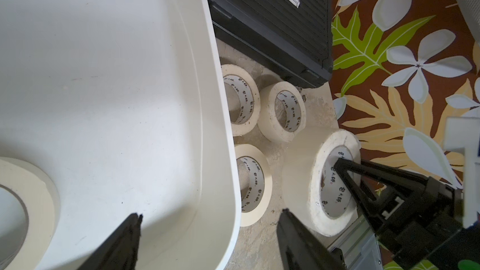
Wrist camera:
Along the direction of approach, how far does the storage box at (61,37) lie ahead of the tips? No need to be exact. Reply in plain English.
187 mm ahead.
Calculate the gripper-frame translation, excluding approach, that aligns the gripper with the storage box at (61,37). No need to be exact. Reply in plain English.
Slide 186 mm left and 63 mm up.
